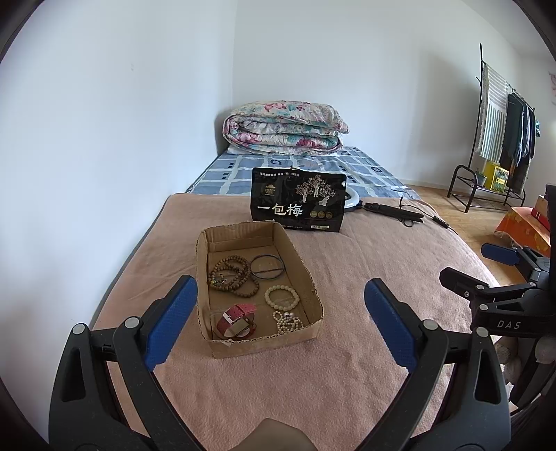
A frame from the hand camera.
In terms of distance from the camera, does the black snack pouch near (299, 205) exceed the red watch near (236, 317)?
Yes

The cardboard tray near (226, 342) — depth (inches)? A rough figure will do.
9 in

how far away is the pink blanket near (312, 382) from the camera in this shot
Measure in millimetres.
230 mm

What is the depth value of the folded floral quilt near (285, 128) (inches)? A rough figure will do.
46 in

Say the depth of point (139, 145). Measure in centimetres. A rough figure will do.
45 cm

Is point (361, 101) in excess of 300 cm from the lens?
No

